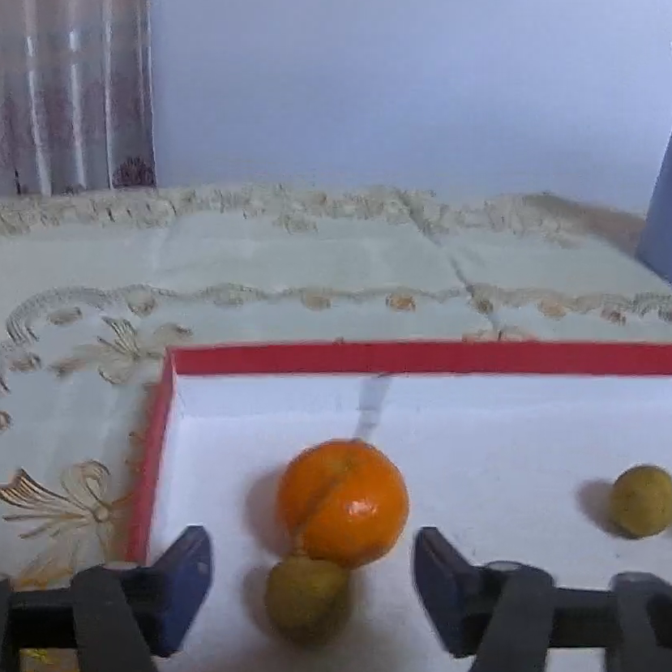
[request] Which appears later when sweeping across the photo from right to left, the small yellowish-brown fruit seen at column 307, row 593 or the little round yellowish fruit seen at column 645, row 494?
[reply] The small yellowish-brown fruit
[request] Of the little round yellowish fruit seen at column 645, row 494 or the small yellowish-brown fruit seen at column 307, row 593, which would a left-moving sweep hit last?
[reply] The small yellowish-brown fruit
